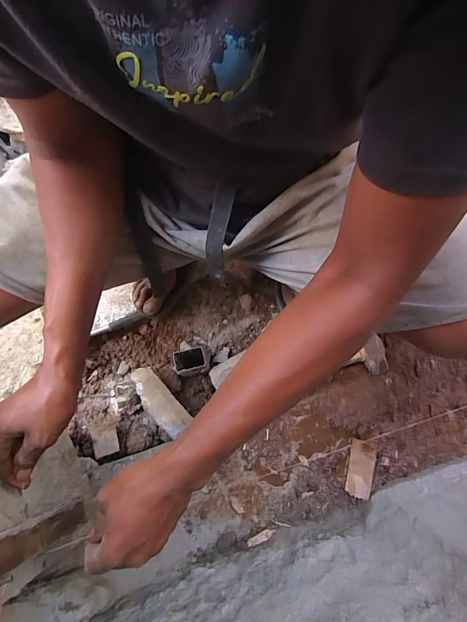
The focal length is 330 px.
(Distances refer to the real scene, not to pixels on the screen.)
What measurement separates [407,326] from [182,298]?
0.46 metres

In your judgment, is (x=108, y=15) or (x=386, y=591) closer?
(x=108, y=15)

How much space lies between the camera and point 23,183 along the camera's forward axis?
0.39m

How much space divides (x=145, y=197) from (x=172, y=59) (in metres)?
0.23

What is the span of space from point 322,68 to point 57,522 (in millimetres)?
505

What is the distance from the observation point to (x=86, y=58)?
0.21 m

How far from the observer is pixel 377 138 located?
0.21 meters

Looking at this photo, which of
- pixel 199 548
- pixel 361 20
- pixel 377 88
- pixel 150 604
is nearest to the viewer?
pixel 361 20

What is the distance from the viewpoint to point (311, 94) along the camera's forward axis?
220mm

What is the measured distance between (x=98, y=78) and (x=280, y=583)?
551mm

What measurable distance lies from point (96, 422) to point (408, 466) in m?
0.58

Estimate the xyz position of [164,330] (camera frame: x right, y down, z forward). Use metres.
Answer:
(-0.147, 0.041, 0.714)

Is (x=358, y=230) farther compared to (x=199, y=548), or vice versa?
(x=199, y=548)

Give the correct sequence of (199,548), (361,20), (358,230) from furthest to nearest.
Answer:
1. (199,548)
2. (358,230)
3. (361,20)

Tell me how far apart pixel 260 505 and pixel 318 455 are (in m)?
0.13

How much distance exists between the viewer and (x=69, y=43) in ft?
0.65

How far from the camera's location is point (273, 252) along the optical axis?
0.47 meters

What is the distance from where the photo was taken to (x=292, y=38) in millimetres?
185

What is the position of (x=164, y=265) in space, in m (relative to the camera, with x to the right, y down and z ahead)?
(-0.107, -0.070, 0.517)

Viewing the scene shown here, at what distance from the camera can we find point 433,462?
1.941 feet

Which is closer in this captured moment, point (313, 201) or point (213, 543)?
point (313, 201)

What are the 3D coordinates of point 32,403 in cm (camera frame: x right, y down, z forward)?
(-21.6, 9.9, 35.9)

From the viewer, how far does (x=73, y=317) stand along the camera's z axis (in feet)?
1.23
